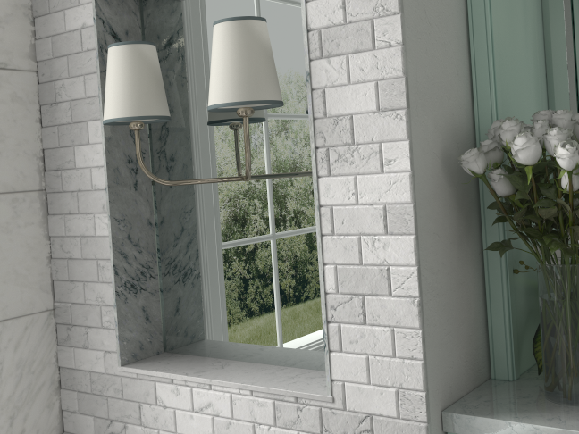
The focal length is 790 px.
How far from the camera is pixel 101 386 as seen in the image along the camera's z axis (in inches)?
90.6

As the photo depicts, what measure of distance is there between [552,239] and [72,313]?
1.38m

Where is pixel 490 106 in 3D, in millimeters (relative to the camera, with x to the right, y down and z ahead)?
(485, -269, 1954)

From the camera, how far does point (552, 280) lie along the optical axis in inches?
69.9

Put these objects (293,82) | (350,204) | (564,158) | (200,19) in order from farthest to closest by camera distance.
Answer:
(200,19) > (293,82) > (350,204) > (564,158)

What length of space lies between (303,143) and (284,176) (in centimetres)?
11

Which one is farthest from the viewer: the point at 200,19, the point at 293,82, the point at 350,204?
the point at 200,19

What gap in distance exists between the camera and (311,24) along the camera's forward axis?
179 cm

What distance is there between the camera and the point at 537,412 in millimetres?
1750

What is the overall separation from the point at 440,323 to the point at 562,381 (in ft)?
0.93

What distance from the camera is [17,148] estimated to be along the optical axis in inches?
90.0

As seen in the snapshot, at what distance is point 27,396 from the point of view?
2307 mm

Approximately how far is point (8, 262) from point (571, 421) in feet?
5.02

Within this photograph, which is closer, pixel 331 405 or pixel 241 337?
pixel 331 405

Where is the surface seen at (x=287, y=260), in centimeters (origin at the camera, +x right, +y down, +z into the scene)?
(-1, 11, 211)

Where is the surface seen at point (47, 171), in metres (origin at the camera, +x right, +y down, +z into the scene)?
(-0.74, -0.14, 2.36)

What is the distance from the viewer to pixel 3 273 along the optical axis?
2.24 meters

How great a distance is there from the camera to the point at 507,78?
80.0 inches

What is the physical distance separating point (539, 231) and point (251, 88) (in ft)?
2.32

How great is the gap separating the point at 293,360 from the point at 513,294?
585mm

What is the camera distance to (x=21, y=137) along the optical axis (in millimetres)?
2299

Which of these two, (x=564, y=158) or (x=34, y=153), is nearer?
(x=564, y=158)

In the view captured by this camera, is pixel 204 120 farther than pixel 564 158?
Yes
